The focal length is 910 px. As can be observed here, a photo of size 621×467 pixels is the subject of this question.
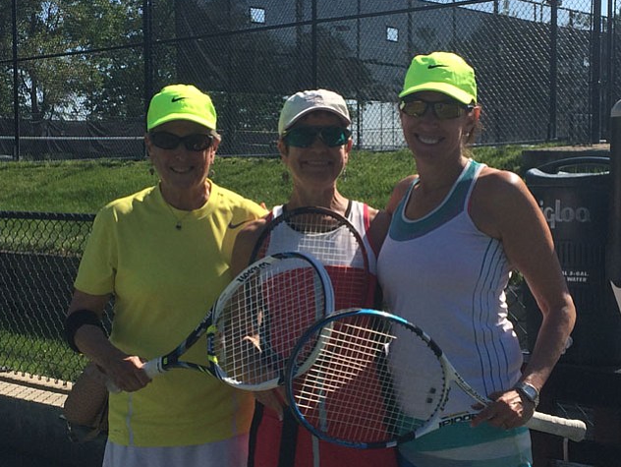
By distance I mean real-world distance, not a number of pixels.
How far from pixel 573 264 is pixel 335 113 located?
4.24 ft

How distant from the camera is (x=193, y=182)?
118 inches

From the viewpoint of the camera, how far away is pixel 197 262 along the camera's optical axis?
2935 millimetres

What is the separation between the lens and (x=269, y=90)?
12.4 m

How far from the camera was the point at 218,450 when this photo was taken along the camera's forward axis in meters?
2.96

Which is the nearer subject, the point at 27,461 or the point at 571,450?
the point at 571,450

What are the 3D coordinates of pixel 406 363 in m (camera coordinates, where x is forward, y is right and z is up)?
(2.51, 0.26, -0.36)

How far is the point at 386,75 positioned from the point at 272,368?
9.47 m

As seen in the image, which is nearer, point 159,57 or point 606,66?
point 606,66

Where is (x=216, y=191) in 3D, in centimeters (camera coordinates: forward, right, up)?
(314, -32, 15)

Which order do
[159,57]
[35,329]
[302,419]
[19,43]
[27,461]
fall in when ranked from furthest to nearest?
[19,43]
[159,57]
[35,329]
[27,461]
[302,419]

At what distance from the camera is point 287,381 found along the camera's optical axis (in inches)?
92.9

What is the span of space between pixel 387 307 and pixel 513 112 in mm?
7856

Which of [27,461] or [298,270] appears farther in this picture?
[27,461]

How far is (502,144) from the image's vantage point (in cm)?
1038

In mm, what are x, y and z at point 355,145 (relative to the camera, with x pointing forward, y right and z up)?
(12193, 597, 1182)

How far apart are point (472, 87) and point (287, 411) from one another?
3.50 ft

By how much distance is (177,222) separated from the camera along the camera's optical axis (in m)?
2.98

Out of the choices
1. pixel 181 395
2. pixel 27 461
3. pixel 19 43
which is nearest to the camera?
pixel 181 395

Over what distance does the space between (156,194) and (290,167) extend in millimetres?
524

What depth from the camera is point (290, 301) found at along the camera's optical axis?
8.84 ft

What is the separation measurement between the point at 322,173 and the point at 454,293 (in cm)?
58

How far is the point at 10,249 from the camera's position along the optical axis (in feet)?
25.9
